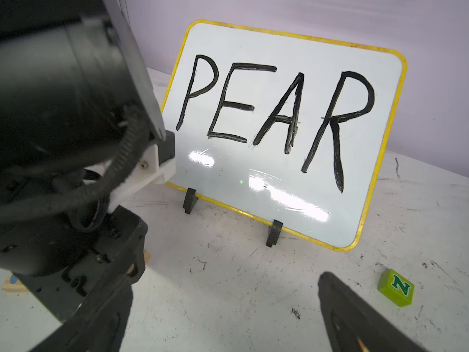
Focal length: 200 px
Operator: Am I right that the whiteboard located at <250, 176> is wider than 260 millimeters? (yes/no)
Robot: Yes
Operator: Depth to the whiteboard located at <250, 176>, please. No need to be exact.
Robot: About 31 centimeters
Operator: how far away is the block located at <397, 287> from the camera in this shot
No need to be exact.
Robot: About 26 centimeters
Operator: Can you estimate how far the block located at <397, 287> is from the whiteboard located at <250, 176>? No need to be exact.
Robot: About 23 centimeters
